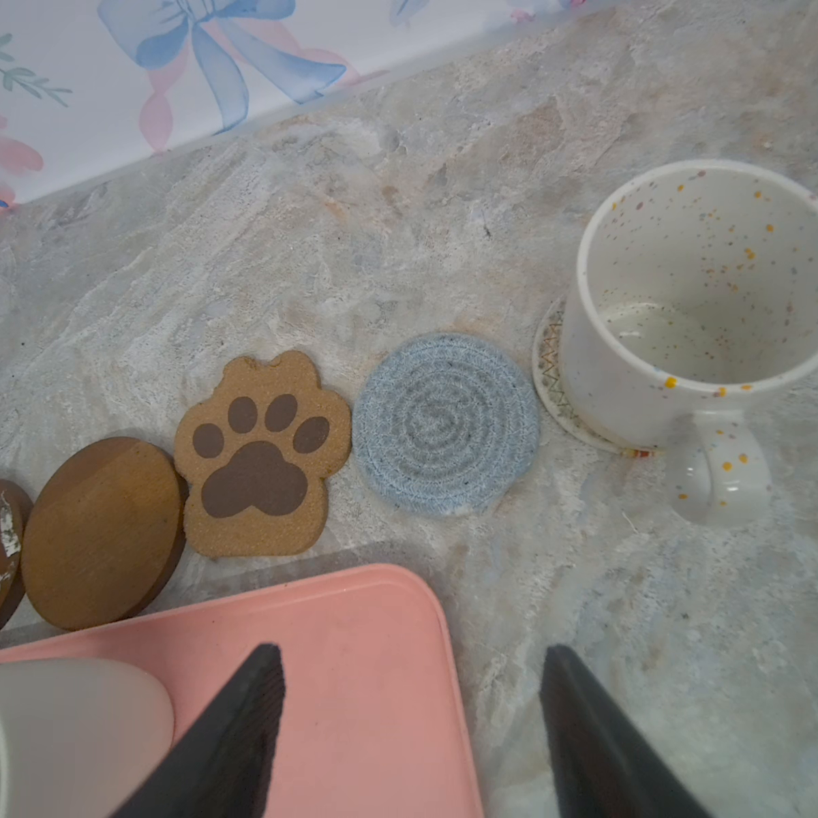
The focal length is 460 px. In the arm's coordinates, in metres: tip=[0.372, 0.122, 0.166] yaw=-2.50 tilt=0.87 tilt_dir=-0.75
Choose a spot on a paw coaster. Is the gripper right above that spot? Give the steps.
Paw coaster: pixel (262, 441)
Where the gripper would land: (470, 632)
Error right in the picture ≈ -0.122 m
Error up in the picture ≈ 0.101 m
Picture right, in the arm's axes = (cos(yaw), sin(yaw)) = (cos(-2.50), sin(-2.50)) = (-0.801, -0.598)
Picture up, in the arm's axes = (-sin(yaw), cos(yaw)) = (0.598, -0.801)
Move = error right * picture right + error up * picture up = -0.122 * (-0.801, -0.598) + 0.101 * (0.598, -0.801) = (0.158, -0.008) m
Target = tip + move = (0.372, 0.122) + (0.158, -0.008) = (0.530, 0.114) m
Distance to move = sqrt(0.158^2 + (-0.008)^2) = 0.158 m
Lined up (within 0.02 m)? 0.158 >= 0.02, so no
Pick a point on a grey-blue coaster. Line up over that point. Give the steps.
Grey-blue coaster: pixel (443, 435)
Where the gripper would land: (470, 632)
Error right in the picture ≈ -0.010 m
Error up in the picture ≈ 0.096 m
Picture right, in the arm's axes = (cos(yaw), sin(yaw)) = (cos(-2.50), sin(-2.50)) = (-0.801, -0.598)
Picture up, in the arm's axes = (-sin(yaw), cos(yaw)) = (0.598, -0.801)
Move = error right * picture right + error up * picture up = -0.010 * (-0.801, -0.598) + 0.096 * (0.598, -0.801) = (0.065, -0.071) m
Target = tip + move = (0.372, 0.122) + (0.065, -0.071) = (0.437, 0.051) m
Distance to move = sqrt(0.065^2 + (-0.071)^2) = 0.096 m
Lined up already (within 0.02 m)? 0.096 >= 0.02, so no
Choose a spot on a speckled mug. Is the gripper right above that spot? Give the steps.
Speckled mug: pixel (712, 308)
Where the gripper would land: (470, 632)
Error right in the picture ≈ 0.131 m
Error up in the picture ≈ 0.140 m
Picture right, in the arm's axes = (cos(yaw), sin(yaw)) = (cos(-2.50), sin(-2.50)) = (-0.801, -0.598)
Picture up, in the arm's axes = (-sin(yaw), cos(yaw)) = (0.598, -0.801)
Move = error right * picture right + error up * picture up = 0.131 * (-0.801, -0.598) + 0.140 * (0.598, -0.801) = (-0.021, -0.190) m
Target = tip + move = (0.372, 0.122) + (-0.021, -0.190) = (0.351, -0.068) m
Distance to move = sqrt((-0.021)^2 + (-0.190)^2) = 0.191 m
Lined up (within 0.02 m)? 0.191 >= 0.02, so no
